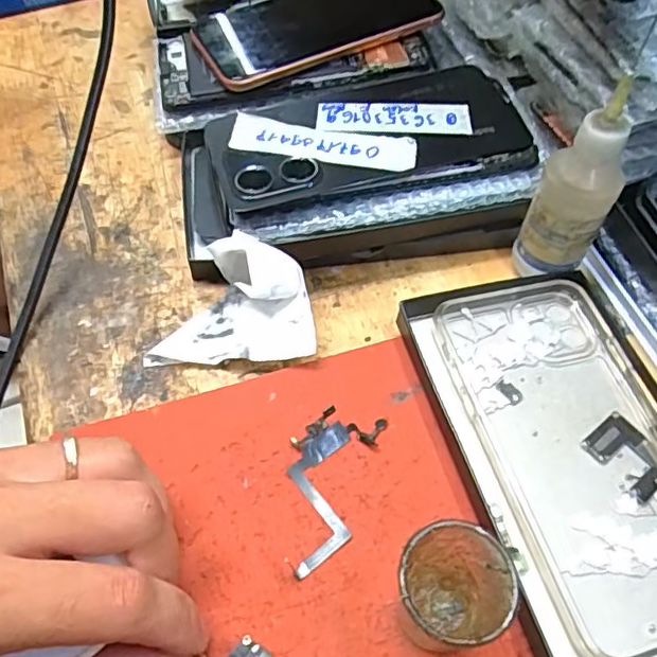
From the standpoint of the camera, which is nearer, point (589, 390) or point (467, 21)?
point (589, 390)

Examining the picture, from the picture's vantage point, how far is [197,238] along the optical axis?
329 millimetres

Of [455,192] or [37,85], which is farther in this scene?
[37,85]

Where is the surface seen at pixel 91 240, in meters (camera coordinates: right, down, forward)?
(-0.130, -0.049, 0.335)

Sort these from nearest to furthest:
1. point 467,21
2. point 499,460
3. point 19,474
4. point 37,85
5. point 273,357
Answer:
point 19,474, point 499,460, point 273,357, point 467,21, point 37,85

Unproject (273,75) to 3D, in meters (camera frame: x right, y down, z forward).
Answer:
(-0.032, -0.147, 0.354)

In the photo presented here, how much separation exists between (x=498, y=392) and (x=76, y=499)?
0.585 ft

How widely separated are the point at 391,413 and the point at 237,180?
13.4 centimetres

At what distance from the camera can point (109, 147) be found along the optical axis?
37.2 centimetres

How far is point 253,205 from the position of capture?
29.8cm

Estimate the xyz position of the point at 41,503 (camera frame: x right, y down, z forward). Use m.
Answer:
(-0.087, 0.053, 0.185)

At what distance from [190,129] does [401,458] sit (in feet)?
0.747

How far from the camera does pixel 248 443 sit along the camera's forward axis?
0.263 metres

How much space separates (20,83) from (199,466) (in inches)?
11.96

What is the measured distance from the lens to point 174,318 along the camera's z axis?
306 mm

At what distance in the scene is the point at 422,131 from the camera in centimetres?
31.8

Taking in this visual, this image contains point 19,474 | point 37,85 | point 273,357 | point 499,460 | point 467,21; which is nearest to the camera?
point 19,474

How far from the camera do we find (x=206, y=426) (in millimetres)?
268

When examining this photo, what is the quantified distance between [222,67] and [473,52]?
152mm

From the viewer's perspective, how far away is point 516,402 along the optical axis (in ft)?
0.894

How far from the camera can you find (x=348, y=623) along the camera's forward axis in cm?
22.6

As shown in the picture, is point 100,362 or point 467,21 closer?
point 100,362

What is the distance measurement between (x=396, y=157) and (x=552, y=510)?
0.181m
